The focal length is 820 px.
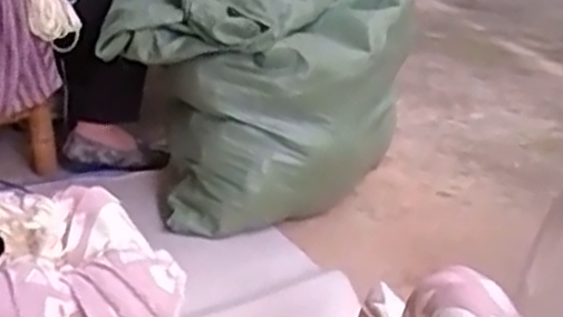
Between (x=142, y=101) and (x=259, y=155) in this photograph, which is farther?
(x=142, y=101)

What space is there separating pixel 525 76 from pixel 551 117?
390 millimetres

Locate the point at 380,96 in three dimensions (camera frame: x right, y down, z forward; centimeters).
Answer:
(18.5, -11.5, 151.4)

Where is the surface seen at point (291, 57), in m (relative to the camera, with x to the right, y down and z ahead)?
(0.017, -0.173, 1.395)

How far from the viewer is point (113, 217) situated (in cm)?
124.0

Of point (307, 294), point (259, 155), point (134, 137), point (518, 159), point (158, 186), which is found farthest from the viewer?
point (518, 159)

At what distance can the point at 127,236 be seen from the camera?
124.7 centimetres

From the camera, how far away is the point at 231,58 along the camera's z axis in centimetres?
139.3

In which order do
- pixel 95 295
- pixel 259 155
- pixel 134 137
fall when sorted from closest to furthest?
pixel 95 295 → pixel 259 155 → pixel 134 137

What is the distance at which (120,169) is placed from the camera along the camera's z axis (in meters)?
1.707

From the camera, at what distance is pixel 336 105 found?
1.446 meters

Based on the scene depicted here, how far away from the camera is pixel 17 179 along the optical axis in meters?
1.667

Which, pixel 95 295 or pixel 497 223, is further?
pixel 497 223

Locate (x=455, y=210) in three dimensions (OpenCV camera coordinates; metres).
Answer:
(0.375, 0.112, 1.761)

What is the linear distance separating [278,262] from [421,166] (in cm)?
55.8

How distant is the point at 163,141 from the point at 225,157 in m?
0.391

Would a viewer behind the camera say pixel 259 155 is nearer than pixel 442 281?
No

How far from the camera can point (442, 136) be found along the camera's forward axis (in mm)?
2170

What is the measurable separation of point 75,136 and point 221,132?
1.339 feet

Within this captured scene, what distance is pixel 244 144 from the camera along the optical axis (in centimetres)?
144.3

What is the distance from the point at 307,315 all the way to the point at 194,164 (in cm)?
40.9

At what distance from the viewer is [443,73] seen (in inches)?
104.43

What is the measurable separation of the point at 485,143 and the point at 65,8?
1.154 m
